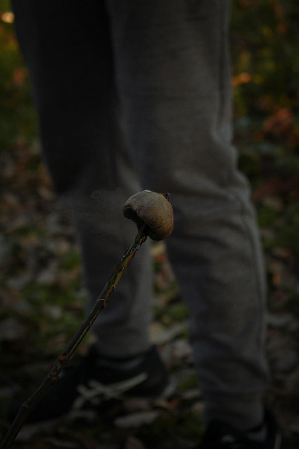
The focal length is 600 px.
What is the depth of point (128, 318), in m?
1.053
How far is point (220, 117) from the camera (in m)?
0.860
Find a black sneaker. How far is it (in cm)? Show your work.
Position in the image: (101, 384)
Opposite edges: (9, 414), (162, 365)
Size in the image = √((162 - 9)² + (414 - 365)²) = 161 px
Real size ≈ 29.0 cm
Distance = focal length × real size / size in the image = 600 × 29.0 / 161 = 108.1 cm
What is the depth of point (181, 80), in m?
0.814
